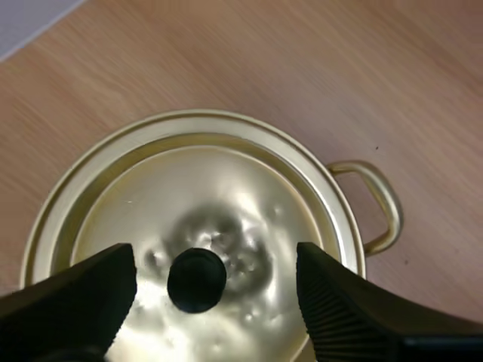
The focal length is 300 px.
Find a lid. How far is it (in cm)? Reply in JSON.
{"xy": [226, 195], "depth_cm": 15.7}
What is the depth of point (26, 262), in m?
0.142
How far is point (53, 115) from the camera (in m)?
0.230
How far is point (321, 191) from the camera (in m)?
0.161
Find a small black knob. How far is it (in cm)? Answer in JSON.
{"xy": [196, 280], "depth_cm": 12.1}
